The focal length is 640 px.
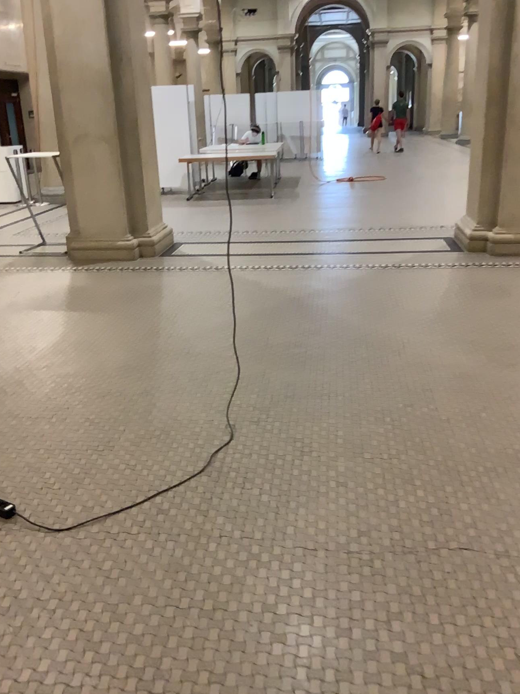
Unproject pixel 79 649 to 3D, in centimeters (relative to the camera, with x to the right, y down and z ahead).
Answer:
(-53, 89, 193)

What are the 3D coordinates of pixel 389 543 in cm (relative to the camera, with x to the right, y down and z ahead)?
(46, 70, 233)

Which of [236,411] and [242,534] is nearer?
[242,534]

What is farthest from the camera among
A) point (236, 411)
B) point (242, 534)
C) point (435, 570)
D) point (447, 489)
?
point (236, 411)

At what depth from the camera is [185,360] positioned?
13.2ft

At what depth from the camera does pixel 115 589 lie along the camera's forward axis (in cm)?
216

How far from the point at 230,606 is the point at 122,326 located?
291 centimetres

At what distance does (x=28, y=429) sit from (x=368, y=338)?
7.18ft

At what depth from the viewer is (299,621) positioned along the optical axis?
2.00 metres

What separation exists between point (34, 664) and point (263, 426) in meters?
1.55

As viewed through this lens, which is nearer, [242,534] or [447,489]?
[242,534]

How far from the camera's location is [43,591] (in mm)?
2158

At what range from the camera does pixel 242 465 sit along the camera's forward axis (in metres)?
2.85

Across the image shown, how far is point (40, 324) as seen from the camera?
4800 mm

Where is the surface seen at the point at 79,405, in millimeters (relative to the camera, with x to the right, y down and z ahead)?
(-973, 315, 3477)

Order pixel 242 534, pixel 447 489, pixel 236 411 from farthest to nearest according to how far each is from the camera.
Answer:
pixel 236 411, pixel 447 489, pixel 242 534

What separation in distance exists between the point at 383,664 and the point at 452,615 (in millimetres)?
299

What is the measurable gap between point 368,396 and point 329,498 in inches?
38.3

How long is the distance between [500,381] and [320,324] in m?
1.39

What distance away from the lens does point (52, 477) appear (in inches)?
110

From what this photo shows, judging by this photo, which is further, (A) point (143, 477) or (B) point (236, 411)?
(B) point (236, 411)

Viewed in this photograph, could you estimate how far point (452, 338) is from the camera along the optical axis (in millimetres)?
4193

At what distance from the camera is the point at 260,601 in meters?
2.09
